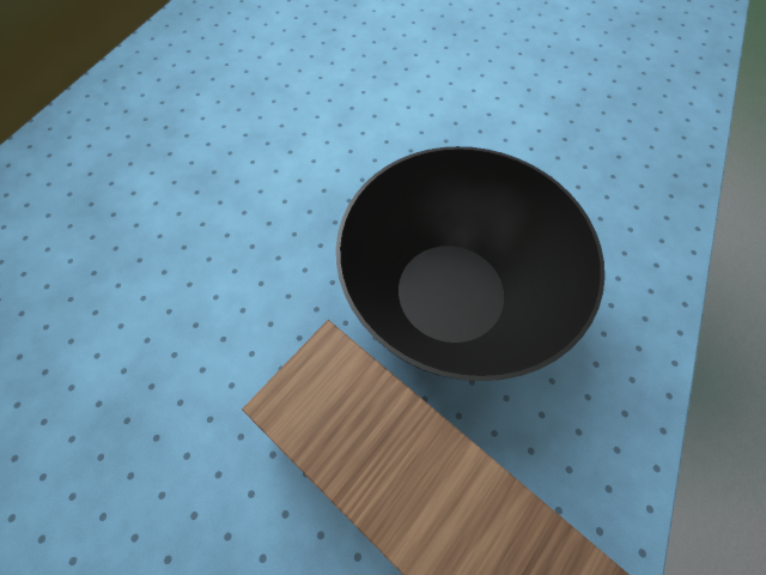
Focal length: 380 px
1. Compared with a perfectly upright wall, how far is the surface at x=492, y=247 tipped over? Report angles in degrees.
39 deg.
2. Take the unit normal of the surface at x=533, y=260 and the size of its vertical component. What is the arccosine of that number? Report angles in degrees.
56 deg.
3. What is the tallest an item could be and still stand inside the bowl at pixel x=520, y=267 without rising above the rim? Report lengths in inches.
2.6 in.
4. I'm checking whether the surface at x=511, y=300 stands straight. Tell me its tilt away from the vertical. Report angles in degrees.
40 deg.
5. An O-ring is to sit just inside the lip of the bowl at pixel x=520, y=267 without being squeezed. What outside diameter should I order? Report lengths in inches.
6.0 in.
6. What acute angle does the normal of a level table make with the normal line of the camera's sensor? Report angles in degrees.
24 deg.
